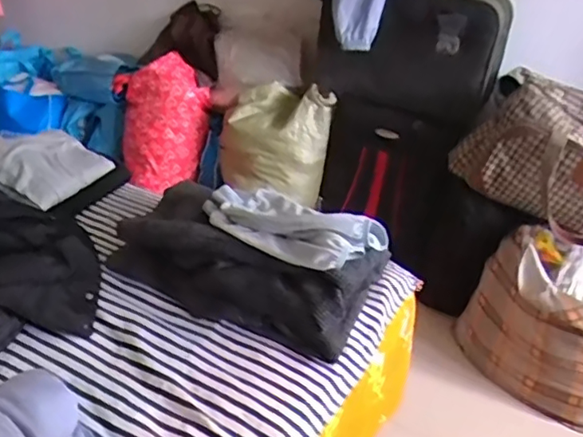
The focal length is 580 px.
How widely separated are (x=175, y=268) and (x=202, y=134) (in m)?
1.054

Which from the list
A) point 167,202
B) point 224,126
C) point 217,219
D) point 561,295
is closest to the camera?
point 217,219

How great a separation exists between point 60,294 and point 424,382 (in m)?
1.020

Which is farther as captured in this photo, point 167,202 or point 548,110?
point 548,110

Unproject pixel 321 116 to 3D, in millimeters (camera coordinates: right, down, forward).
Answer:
(88, -299, 1713)

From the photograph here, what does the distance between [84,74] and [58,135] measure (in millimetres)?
966

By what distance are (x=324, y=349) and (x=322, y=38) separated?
1.071 m

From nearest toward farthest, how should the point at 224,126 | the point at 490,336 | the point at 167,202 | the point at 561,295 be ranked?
the point at 167,202, the point at 561,295, the point at 490,336, the point at 224,126

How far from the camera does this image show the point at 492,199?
1.521 metres

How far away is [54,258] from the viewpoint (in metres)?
0.866

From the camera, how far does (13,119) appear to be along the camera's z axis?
6.347 feet

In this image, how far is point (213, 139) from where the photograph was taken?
1.887 m

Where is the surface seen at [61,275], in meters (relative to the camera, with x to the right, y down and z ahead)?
(-0.344, 0.085, 0.851)

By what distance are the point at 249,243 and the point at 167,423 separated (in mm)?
263

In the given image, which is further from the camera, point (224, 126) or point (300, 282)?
point (224, 126)

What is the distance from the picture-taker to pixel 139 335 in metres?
0.817

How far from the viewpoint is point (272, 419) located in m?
0.722

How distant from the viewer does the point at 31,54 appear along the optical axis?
2233 millimetres

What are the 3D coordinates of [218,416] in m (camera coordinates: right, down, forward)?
(-0.090, 0.244, 0.715)

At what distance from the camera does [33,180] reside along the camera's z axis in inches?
40.99

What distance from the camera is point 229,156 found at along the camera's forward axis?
1832mm

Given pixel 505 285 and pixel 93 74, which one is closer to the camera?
pixel 505 285

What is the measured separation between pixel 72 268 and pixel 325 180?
110.1 centimetres
